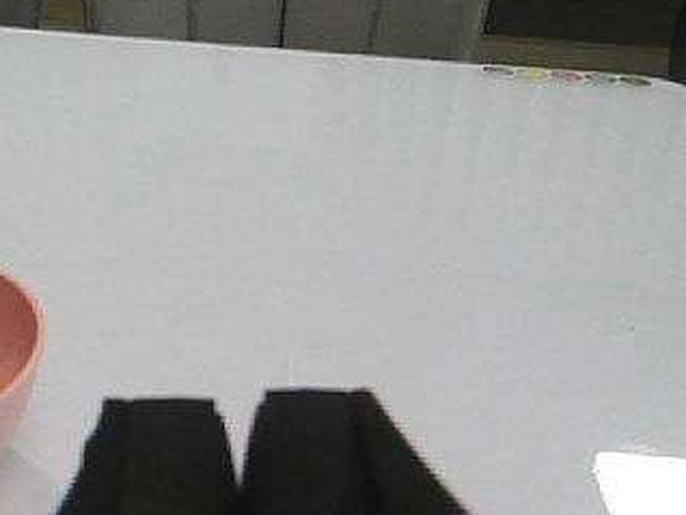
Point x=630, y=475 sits 435 millimeters from the camera.
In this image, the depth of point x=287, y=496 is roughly 92 millimeters.
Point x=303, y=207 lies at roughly 618 millimeters from the camera.
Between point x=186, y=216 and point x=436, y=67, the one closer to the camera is point x=186, y=216.
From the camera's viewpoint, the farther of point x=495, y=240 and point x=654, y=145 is point x=654, y=145.
